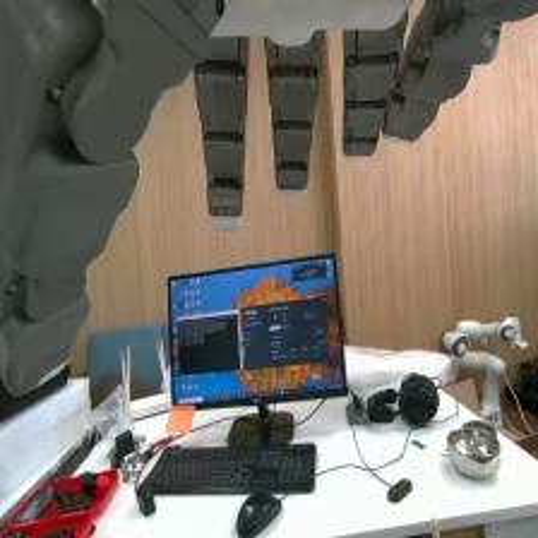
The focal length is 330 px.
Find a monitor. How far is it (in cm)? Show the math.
Position in the image: (267, 332)
Edges: (170, 349), (342, 332)
Apparent span = sqrt((342 - 170)^2 + (349 - 332)^2) = 173 px
True span: about 54.6 cm
Depth = focal length * true span / apparent span = 330 * 54.6 / 173 = 104.2 cm
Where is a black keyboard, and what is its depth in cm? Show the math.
Position in the image: (282, 467)
Edges: (152, 471), (315, 468)
Apparent span = sqrt((315 - 152)^2 + (471 - 468)^2) = 163 px
True span: about 43.9 cm
Depth = focal length * true span / apparent span = 330 * 43.9 / 163 = 88.9 cm
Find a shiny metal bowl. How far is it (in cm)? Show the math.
Position in the image: (474, 450)
Edges: (449, 457), (498, 445)
Apparent span = sqrt((498 - 449)^2 + (457 - 445)^2) = 50 px
True span: about 10.8 cm
Depth = focal length * true span / apparent span = 330 * 10.8 / 50 = 71.3 cm
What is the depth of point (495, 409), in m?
2.40
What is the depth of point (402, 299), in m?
2.54
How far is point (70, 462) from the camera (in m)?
1.13
